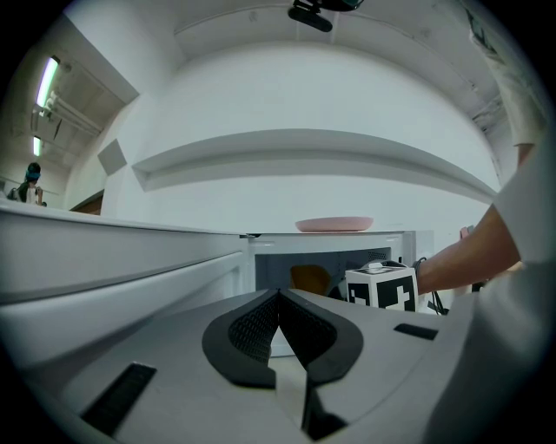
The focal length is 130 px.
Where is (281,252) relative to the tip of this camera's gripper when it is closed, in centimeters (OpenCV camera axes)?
(-0.1, -0.4, 9.5)

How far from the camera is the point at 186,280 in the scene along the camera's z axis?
0.063 metres

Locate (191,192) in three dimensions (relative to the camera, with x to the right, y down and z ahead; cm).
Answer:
(-50.9, -17.4, 69.2)

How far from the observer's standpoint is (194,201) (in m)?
0.685

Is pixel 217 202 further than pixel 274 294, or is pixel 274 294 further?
pixel 217 202

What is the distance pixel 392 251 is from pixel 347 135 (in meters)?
0.579

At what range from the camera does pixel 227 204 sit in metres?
0.669

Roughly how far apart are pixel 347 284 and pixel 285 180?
591mm

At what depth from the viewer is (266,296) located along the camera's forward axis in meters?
0.093

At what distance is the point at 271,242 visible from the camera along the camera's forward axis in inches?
8.06

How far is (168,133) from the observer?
58.2 centimetres

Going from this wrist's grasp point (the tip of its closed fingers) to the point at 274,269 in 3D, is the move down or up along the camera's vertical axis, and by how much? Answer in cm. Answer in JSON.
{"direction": "down", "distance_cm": 12.4}

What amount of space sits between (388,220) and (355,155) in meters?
0.419

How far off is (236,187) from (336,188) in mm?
529

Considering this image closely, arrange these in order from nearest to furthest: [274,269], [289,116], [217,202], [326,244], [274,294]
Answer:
[274,294]
[326,244]
[274,269]
[289,116]
[217,202]

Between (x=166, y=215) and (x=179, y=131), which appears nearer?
(x=179, y=131)

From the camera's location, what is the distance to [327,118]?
0.515 m

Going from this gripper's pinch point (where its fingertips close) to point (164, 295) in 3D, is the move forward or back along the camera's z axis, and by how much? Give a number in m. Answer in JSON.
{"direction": "back", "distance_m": 0.064}

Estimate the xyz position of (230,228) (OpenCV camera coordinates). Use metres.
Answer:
(-0.238, 0.034, 0.653)

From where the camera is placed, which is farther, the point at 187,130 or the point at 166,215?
the point at 166,215

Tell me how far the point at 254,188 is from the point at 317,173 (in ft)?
1.128

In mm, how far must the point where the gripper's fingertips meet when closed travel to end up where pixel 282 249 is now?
96

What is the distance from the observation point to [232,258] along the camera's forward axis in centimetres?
13.0

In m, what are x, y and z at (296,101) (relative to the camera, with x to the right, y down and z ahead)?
(0.104, -0.632, 0.539)

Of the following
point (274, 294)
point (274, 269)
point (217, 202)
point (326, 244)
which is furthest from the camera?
point (217, 202)

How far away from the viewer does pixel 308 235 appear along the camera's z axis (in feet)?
0.685

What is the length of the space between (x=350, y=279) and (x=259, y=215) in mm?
546
